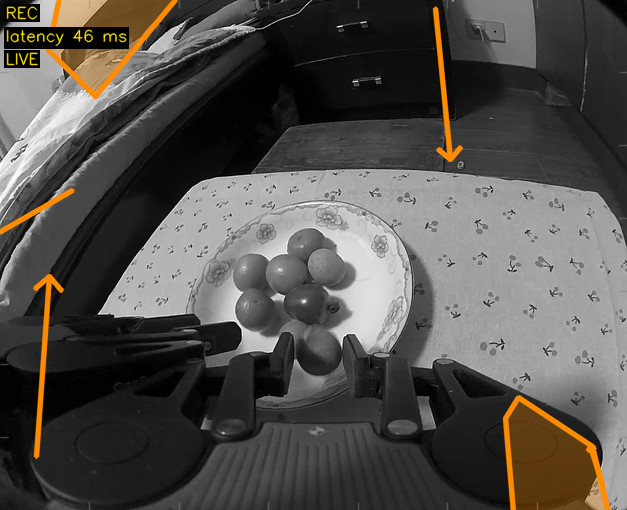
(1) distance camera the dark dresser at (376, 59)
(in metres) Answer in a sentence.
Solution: Measured from the camera, the dark dresser at (376, 59) is 0.71 m away.
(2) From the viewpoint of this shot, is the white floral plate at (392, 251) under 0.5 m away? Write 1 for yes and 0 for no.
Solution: 1
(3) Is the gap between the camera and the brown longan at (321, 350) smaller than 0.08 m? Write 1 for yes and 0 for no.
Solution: 0
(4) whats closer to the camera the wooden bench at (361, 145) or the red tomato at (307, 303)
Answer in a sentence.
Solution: Looking at the wooden bench at (361, 145) and the red tomato at (307, 303), what sits nearer the lens is the red tomato.
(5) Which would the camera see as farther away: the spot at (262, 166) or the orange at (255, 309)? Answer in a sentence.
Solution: Comparing the spot at (262, 166) with the orange at (255, 309), the object at greater depth is the spot at (262, 166).
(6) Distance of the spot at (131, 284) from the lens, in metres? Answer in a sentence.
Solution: The z-distance from the camera to the spot at (131, 284) is 0.34 m.
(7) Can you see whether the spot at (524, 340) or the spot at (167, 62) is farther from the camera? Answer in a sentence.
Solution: Of the two, the spot at (524, 340) and the spot at (167, 62), the farther is the spot at (167, 62).
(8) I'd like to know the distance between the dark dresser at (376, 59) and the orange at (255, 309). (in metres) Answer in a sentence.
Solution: distance from the dark dresser at (376, 59) to the orange at (255, 309) is roughly 0.88 m
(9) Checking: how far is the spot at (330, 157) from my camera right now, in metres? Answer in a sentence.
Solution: The camera is separated from the spot at (330, 157) by 0.39 m.
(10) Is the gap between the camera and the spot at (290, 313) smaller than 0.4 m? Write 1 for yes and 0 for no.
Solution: 1
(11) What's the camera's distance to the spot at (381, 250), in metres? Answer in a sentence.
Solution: The distance between the lens and the spot at (381, 250) is 0.23 m.
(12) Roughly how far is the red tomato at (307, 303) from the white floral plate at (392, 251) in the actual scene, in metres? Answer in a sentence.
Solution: From the red tomato at (307, 303) to the white floral plate at (392, 251) it is 0.08 m.
